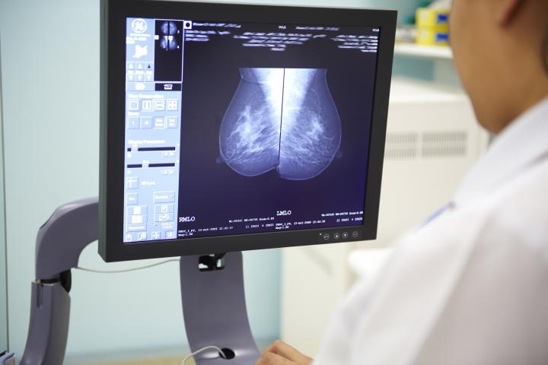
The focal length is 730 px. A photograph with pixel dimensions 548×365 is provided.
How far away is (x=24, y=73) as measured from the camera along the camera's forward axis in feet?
7.50

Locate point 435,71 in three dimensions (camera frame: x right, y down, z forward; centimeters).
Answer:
(59, -40, 266)

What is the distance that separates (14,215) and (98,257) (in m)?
0.30

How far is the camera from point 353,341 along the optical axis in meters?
0.57

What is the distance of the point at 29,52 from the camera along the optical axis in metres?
2.28

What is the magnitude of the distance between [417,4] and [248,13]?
1783 millimetres

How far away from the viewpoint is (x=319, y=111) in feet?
3.29

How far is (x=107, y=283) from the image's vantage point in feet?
8.01

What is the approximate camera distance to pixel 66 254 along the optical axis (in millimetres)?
1003

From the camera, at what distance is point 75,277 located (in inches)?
94.4

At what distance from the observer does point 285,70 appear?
97 cm

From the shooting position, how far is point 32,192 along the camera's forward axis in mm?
2342

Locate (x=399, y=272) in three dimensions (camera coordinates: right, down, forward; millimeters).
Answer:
(90, 65, 527)

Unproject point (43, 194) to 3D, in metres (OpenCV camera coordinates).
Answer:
(-0.74, 0.04, 2.35)

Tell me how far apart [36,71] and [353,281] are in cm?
117

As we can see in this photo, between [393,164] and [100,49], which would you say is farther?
[393,164]

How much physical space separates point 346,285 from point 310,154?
114 cm

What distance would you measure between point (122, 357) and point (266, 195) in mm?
1624

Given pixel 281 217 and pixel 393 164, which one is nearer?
pixel 281 217

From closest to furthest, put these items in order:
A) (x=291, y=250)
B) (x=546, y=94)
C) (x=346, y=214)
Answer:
(x=546, y=94), (x=346, y=214), (x=291, y=250)

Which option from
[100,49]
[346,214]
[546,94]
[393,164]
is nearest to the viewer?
[546,94]

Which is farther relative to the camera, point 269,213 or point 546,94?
point 269,213

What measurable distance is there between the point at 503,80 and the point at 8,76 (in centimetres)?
197
